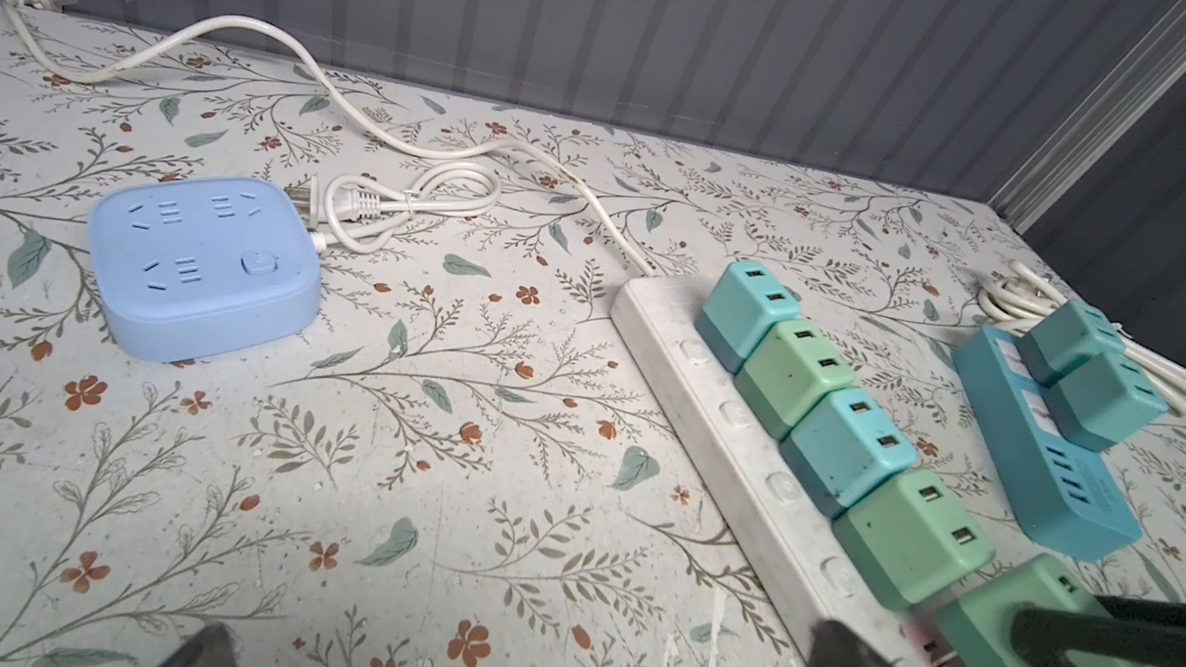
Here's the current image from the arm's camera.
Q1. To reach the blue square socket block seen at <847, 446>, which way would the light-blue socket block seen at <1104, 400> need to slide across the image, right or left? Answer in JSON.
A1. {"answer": "left"}

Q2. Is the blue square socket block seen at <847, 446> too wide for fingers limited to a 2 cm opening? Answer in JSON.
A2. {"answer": true}

